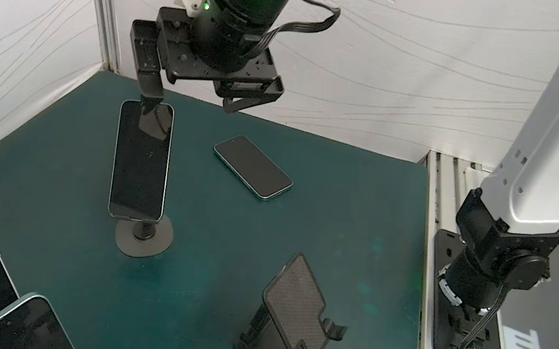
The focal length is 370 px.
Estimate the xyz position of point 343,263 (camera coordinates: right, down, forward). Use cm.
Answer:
(8.4, 11.8, 53.0)

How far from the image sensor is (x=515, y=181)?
0.413 metres

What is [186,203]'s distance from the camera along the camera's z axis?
1.807ft

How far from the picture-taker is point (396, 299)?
1.652ft

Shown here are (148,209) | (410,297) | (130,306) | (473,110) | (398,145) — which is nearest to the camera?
(130,306)

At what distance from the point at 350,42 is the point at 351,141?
0.187 meters

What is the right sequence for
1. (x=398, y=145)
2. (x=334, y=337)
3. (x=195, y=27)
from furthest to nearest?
(x=398, y=145) → (x=334, y=337) → (x=195, y=27)

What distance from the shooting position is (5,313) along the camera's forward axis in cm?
20.5

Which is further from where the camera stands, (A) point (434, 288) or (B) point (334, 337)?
(A) point (434, 288)

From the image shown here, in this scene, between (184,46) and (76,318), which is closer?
(184,46)

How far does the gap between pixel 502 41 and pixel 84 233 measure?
682mm

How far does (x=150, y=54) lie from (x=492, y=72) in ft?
1.910

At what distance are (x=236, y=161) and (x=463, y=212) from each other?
0.335 m

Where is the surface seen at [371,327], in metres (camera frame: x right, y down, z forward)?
(0.107, 0.176, 0.466)

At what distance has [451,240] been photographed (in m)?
0.595

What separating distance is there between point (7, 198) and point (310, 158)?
0.508 m

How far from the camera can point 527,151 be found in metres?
0.401

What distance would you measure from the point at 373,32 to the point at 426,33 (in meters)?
0.080

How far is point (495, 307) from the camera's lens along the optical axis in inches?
19.24

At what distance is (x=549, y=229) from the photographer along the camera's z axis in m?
0.425

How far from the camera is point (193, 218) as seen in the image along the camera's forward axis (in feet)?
1.744

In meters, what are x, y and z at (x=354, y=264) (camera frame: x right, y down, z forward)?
(0.098, 0.119, 0.533)

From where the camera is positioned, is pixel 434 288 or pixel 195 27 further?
pixel 434 288
